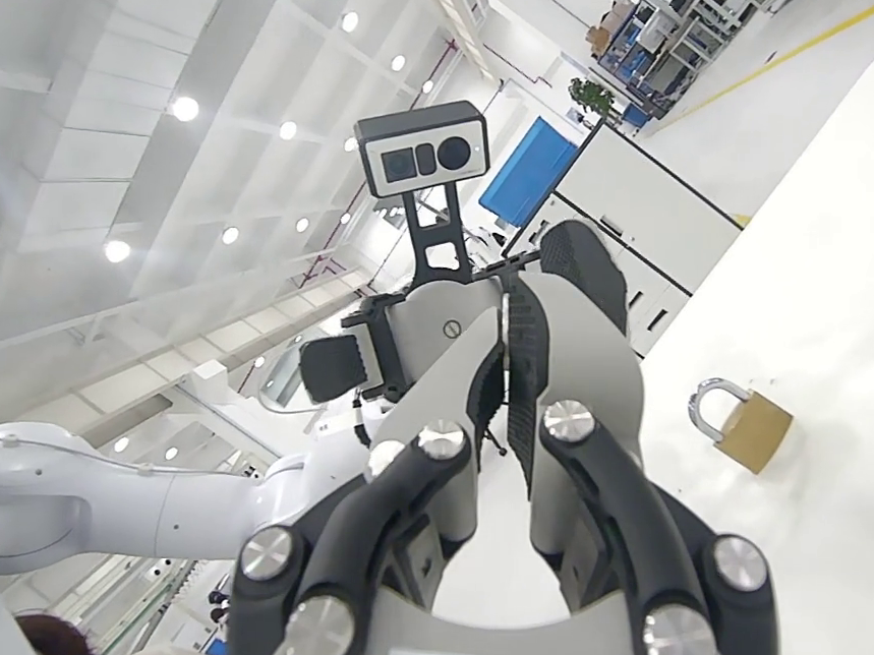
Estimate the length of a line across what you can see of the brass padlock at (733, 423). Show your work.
Actual size: about 4.2 cm
Endpoints: (717, 448), (755, 392)
Apparent size = sqrt((755 - 717)^2 + (448 - 392)^2) = 68 px
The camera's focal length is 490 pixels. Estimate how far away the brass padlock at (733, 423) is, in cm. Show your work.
Depth = focal length * actual size / apparent size = 490 * 4.2 / 68 = 30.3 cm
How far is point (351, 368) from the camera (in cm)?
23.3
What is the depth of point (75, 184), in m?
3.065
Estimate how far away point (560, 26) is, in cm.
449.1
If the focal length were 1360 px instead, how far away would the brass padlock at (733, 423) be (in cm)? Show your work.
Depth = focal length * actual size / apparent size = 1360 * 4.2 / 68 = 84.0 cm
